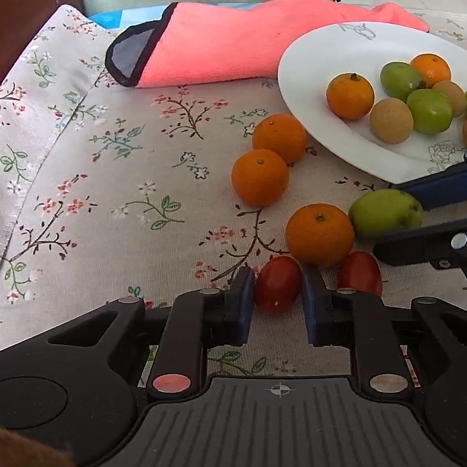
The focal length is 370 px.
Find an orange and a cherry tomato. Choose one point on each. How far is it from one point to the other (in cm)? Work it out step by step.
Orange: pixel (320, 236), depth ≈ 16.4 cm
Cherry tomato: pixel (279, 283), depth ≈ 15.6 cm
Gap across the image ≈ 2.7 cm
Depth gap = 16.4 - 15.6 = 0.8 cm
Straight-line distance = sqrt(gap across the image^2 + depth gap^2) = sqrt(2.7^2 + 0.8^2) = 2.8 cm
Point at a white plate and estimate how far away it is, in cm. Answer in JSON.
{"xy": [359, 48], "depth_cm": 30.1}
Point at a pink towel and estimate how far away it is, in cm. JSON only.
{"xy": [196, 43], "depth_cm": 26.2}
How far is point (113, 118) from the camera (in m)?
0.247
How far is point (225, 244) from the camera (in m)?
0.185
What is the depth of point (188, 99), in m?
0.260
